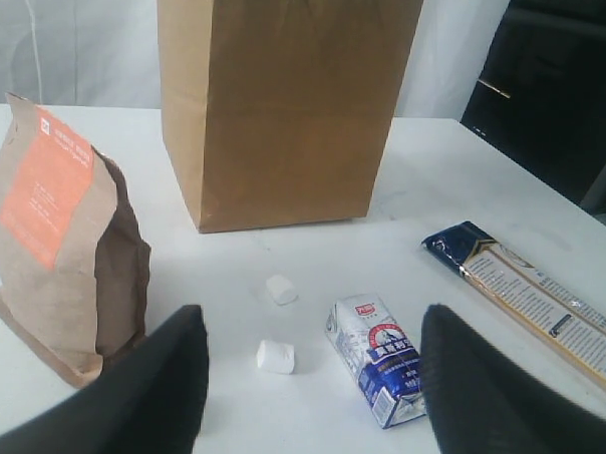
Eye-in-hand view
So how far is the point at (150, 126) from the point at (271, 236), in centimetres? 28.0 cm
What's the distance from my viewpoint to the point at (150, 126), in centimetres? 70.2 cm
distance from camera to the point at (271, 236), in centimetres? 55.2 cm
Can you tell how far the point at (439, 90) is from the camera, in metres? 1.046 m
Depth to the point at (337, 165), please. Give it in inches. 21.4 in
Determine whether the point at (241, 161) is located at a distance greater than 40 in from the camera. no
